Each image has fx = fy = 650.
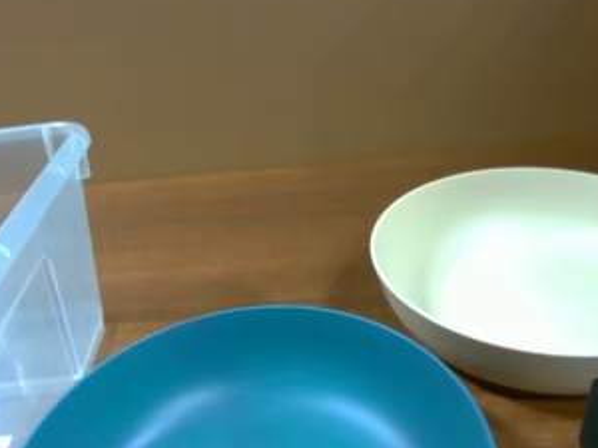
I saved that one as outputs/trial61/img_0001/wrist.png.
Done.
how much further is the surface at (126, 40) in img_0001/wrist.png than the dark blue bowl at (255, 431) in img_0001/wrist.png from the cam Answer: 23.5 centimetres.
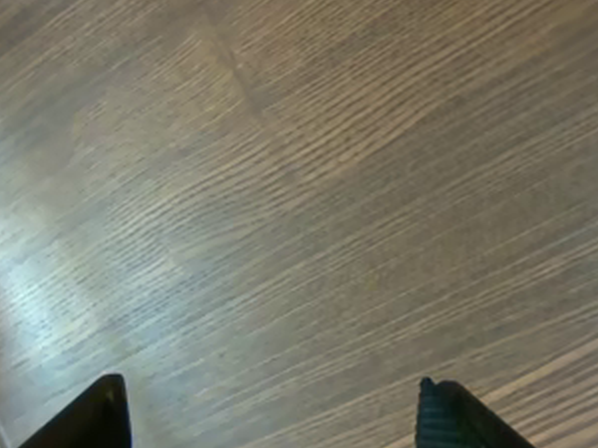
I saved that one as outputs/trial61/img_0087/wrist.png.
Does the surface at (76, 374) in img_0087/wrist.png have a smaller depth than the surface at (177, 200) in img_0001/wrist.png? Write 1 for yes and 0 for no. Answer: 1
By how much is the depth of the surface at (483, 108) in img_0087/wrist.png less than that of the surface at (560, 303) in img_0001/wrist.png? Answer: 12.6 centimetres.
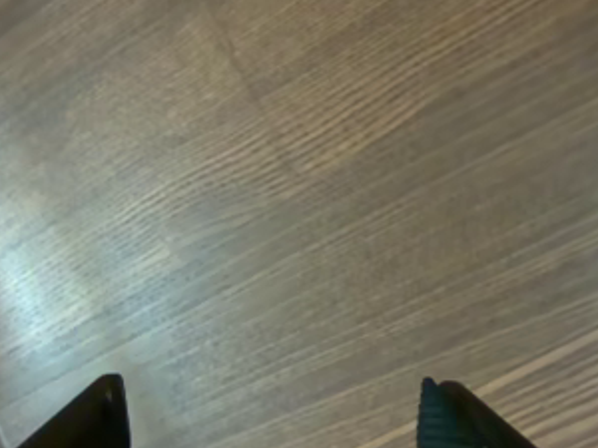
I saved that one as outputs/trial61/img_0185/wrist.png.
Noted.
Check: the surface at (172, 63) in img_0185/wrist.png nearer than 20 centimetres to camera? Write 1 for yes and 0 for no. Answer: 0
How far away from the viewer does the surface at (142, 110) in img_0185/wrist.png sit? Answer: 31.7 centimetres.
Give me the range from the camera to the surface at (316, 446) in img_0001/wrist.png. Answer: 32.7 centimetres.
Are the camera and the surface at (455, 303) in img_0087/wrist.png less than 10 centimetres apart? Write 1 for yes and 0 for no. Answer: 0
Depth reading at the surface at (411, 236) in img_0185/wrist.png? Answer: 29.6 centimetres.
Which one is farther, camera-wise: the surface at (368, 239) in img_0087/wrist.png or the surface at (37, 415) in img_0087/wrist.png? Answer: The surface at (37, 415) in img_0087/wrist.png.
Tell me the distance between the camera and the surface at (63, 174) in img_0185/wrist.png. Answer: 33.0 centimetres.
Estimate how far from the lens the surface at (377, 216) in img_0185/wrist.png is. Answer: 29.8 centimetres.
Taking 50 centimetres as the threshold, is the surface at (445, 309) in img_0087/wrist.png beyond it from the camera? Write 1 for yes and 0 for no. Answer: 0
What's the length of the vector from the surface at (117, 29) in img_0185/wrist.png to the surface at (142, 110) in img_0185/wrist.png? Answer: 4.3 centimetres.
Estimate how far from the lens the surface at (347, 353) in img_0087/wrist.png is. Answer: 31.0 centimetres.
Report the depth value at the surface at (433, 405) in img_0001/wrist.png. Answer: 30.5 centimetres.
